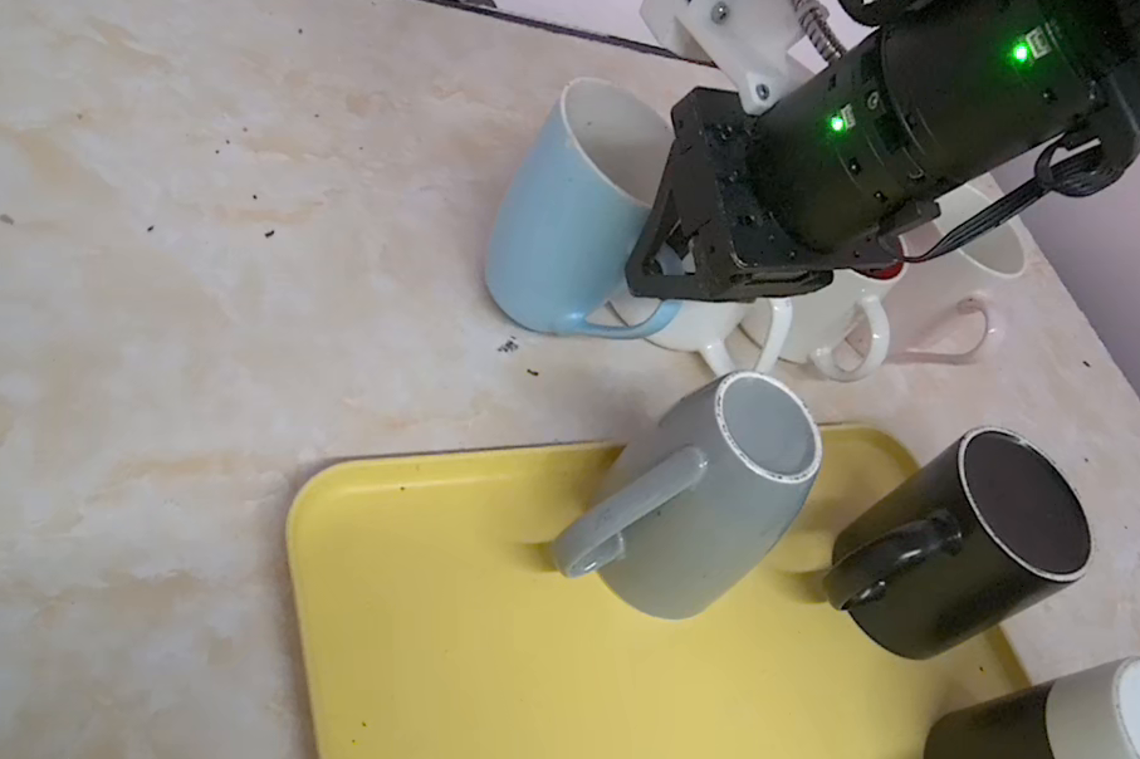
Estimate the distance that separates the black mug at pixel (969, 544) and the grey mug at pixel (700, 496). Report lengths in mm.
139
Judging by the image, how wide do you think the grey mug at pixel (700, 496) is, in mm?
73
Please estimate the real-world length of the grey mug at pixel (700, 496), taking its longest visible dimension. Report lengths in mm.
117
